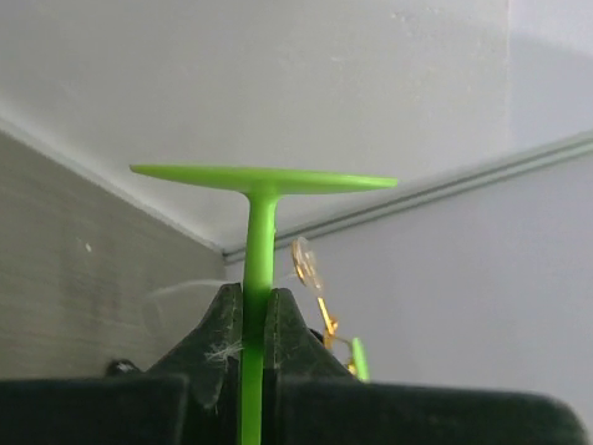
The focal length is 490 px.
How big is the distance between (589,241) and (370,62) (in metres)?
0.512

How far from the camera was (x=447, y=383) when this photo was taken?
847mm

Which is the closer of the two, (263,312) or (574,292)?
(263,312)

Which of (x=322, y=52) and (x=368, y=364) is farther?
(x=368, y=364)

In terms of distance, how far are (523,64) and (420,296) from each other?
424 millimetres

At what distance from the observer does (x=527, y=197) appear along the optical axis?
905 millimetres

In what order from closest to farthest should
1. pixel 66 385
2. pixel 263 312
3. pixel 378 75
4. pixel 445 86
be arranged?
pixel 66 385 < pixel 263 312 < pixel 378 75 < pixel 445 86

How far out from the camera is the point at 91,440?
30mm

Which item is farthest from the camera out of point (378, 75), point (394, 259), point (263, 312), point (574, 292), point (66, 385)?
point (394, 259)

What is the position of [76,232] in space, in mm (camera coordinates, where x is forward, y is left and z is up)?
(622, 290, -13)

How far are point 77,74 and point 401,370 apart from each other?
0.702 meters

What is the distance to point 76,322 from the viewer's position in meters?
0.570

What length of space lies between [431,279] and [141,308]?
1.715 ft

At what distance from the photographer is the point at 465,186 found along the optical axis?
93.3cm

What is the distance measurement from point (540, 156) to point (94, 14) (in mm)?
764

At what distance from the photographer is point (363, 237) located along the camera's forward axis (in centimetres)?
99.0

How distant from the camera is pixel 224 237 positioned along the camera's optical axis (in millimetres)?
1010

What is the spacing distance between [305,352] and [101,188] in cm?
67.7

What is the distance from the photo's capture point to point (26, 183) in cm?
56.3

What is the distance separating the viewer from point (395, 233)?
0.969 metres

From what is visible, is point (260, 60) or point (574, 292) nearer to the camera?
point (260, 60)

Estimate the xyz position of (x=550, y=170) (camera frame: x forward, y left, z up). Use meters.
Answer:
(0.907, -0.451, 0.092)

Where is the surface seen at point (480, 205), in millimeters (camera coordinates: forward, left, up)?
(931, -338, 31)
